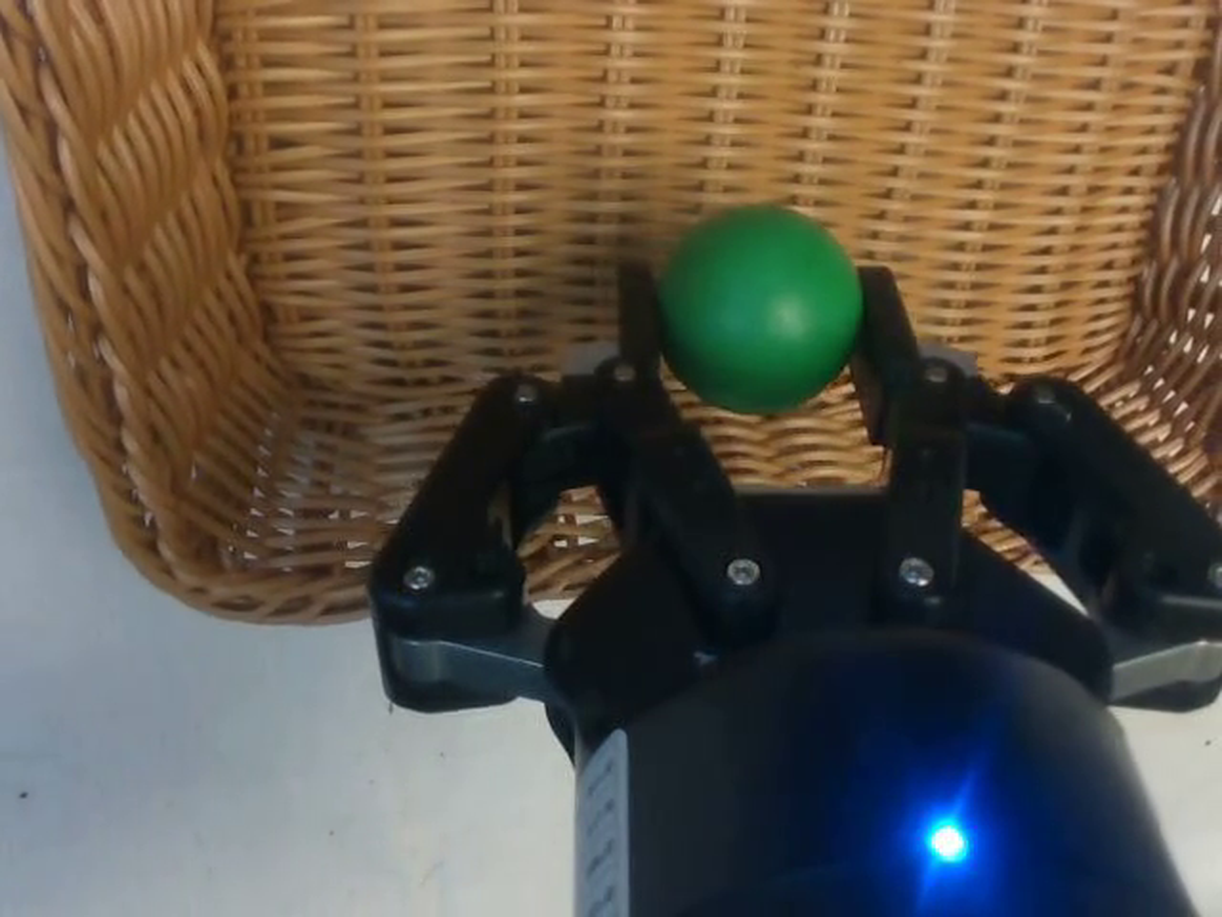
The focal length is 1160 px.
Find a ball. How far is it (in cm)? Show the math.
Pixel: (757, 287)
Endpoints: (753, 207), (769, 413)
Size in the image = sqrt((769 - 753)**2 + (413 - 207)**2) = 207 px
Actual size ~ 3.6 cm
Depth = focal length * actual size / size in the image = 1160 * 3.6 / 207 = 20.2 cm
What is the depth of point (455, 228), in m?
0.282
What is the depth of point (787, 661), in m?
0.120
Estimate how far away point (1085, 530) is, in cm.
17.1
